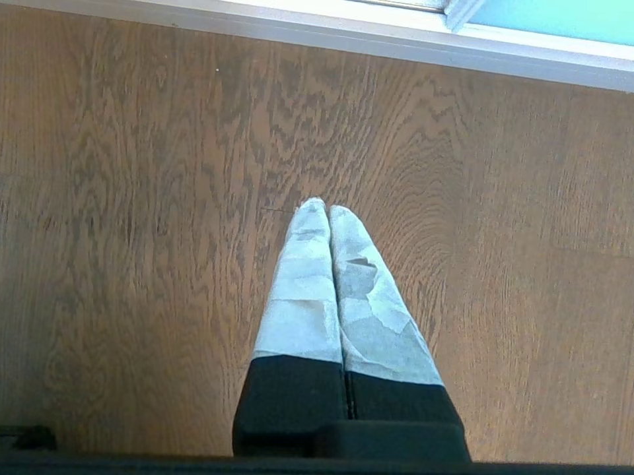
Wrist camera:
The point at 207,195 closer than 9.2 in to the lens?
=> no
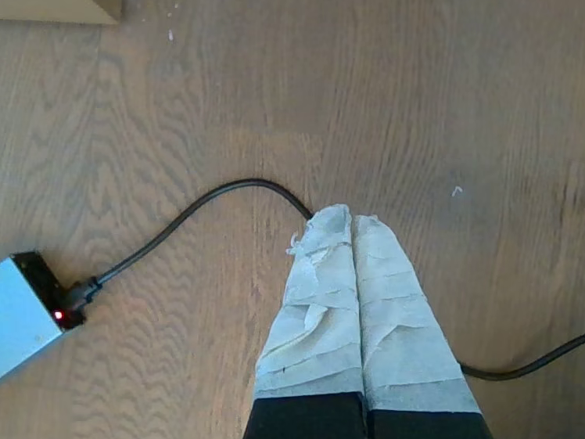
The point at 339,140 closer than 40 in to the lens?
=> yes
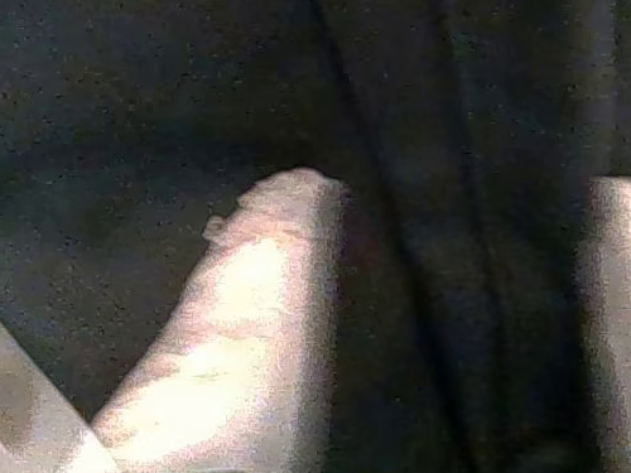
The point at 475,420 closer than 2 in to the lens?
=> no
